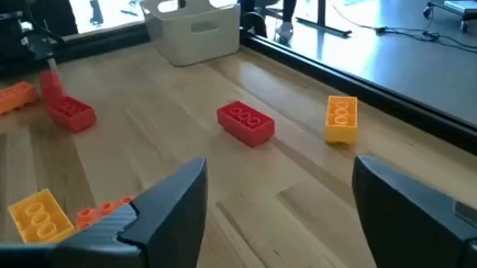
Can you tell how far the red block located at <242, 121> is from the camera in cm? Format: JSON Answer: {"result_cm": 38.3}
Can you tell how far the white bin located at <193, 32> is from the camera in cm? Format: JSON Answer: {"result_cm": 56.9}
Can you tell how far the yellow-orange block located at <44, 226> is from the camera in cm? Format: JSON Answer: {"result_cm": 27.2}
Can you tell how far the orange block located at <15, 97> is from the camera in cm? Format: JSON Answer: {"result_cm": 49.4}
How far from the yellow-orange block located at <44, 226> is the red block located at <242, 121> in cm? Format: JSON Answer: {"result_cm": 20.2}
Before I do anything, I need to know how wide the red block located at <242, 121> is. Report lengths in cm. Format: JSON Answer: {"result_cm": 3.6}
